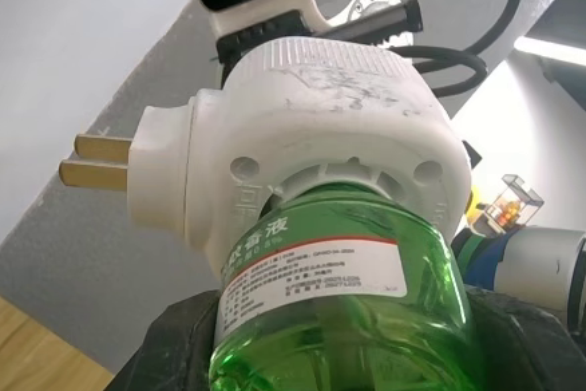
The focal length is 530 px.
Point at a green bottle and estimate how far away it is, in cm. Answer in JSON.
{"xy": [345, 363], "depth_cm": 7.3}
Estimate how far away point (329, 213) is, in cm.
8.3
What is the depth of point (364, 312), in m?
0.070
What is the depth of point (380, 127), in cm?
9.6
